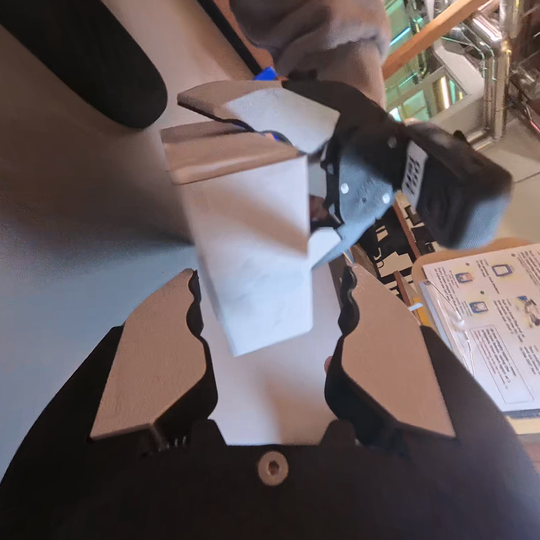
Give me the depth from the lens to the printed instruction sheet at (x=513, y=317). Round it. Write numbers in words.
forty-six centimetres

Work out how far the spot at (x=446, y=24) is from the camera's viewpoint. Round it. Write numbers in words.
three hundred sixty-five centimetres

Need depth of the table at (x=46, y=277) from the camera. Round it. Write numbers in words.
sixteen centimetres

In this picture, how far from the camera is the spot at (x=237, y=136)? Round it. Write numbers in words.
fourteen centimetres

